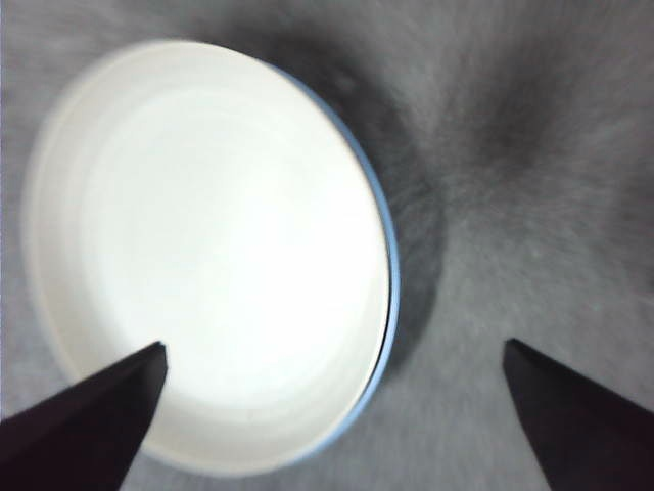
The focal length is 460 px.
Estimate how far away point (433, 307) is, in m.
0.198
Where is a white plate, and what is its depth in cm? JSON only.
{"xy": [202, 219], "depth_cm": 23.4}
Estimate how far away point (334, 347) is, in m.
0.209
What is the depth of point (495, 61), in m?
0.173
